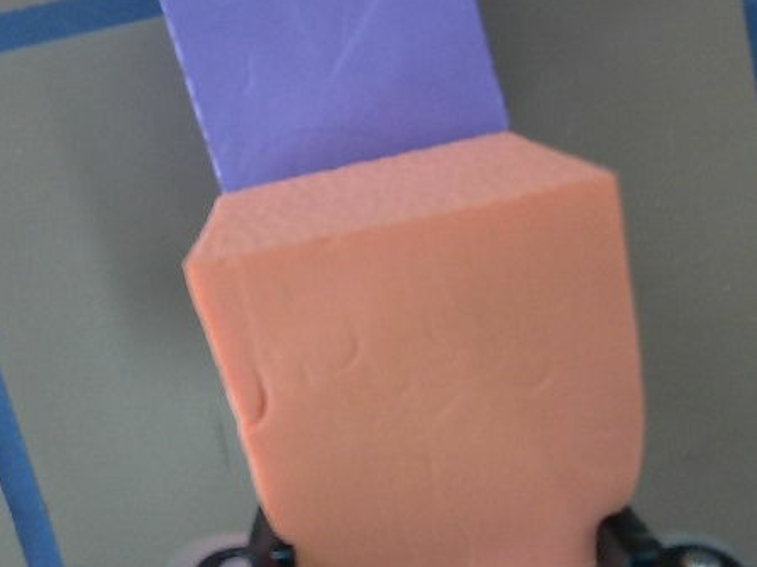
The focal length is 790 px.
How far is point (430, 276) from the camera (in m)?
0.11
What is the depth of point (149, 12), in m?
0.21
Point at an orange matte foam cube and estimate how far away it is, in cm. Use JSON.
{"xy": [419, 317], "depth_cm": 11.3}
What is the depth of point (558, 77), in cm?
22.4
